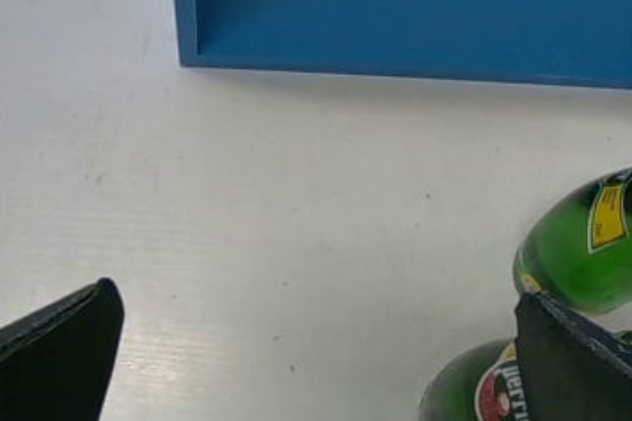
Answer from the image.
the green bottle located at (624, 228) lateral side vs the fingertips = right
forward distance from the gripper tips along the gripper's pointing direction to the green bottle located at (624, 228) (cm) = 13.1
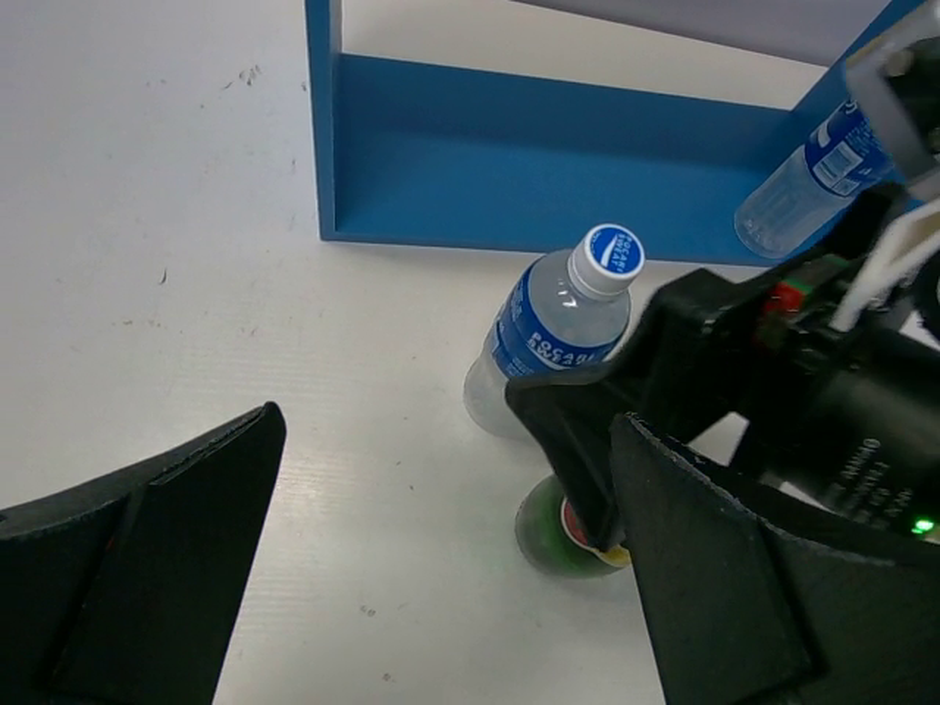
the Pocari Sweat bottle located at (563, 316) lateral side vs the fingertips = right
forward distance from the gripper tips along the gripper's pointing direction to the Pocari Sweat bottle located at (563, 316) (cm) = 11.4
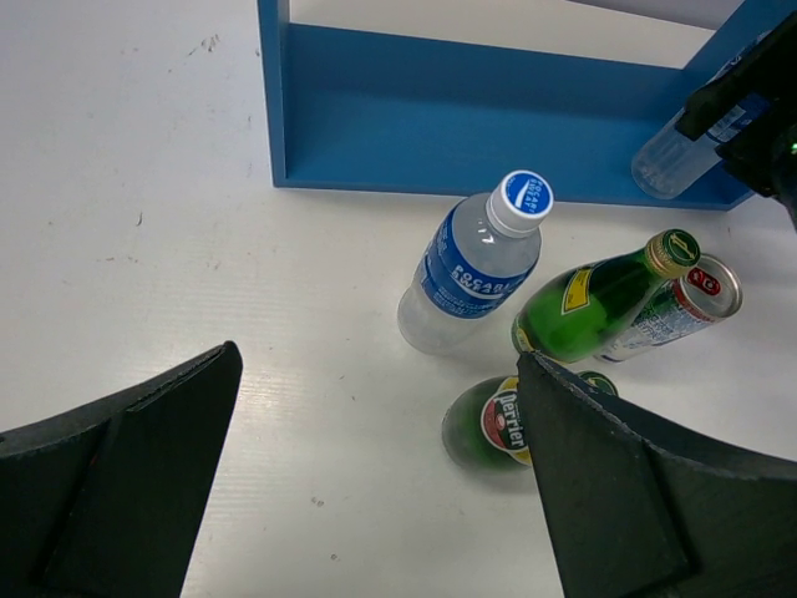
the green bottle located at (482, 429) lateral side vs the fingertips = right
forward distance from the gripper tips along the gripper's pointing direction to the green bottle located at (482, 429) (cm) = 5.7
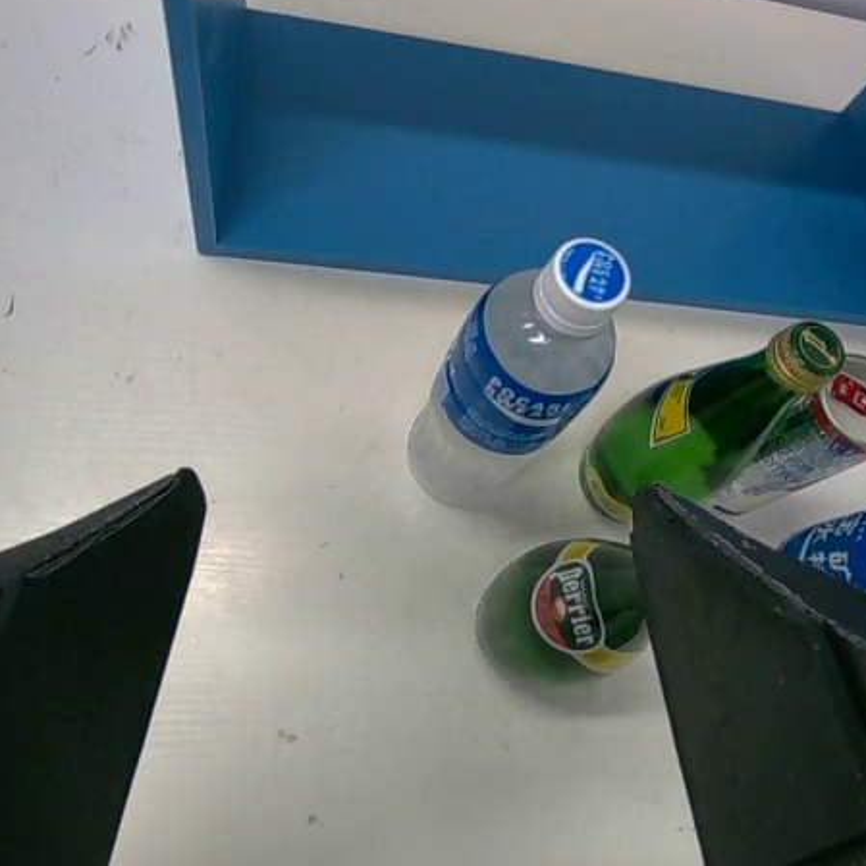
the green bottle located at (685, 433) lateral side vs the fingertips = right
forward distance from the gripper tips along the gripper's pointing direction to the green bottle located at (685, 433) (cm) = 13.9
